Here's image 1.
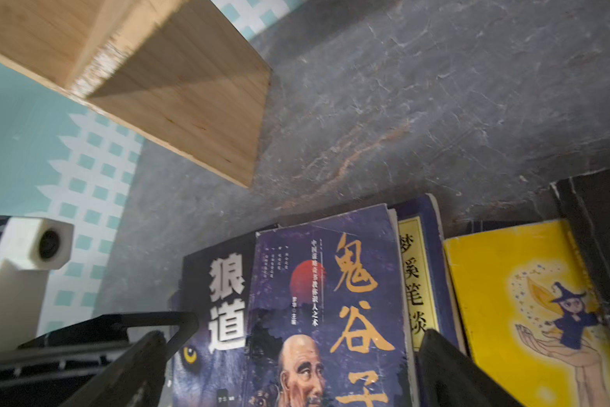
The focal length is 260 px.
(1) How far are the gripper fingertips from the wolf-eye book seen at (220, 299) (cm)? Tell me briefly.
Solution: 22 centimetres.
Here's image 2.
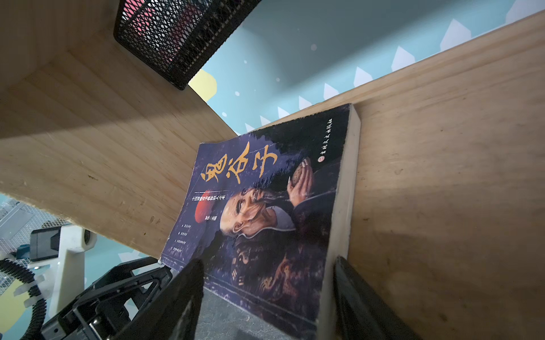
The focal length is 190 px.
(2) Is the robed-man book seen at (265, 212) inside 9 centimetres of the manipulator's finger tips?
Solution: yes
